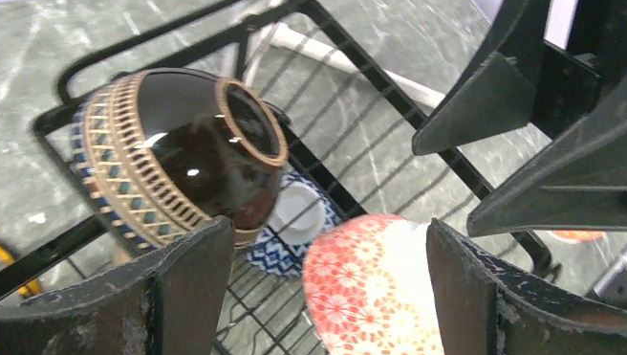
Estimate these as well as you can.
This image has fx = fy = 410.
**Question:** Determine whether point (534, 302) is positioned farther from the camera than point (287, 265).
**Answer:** No.

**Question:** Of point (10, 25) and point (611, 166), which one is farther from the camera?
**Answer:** Point (10, 25).

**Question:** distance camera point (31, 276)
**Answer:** 37.6 cm.

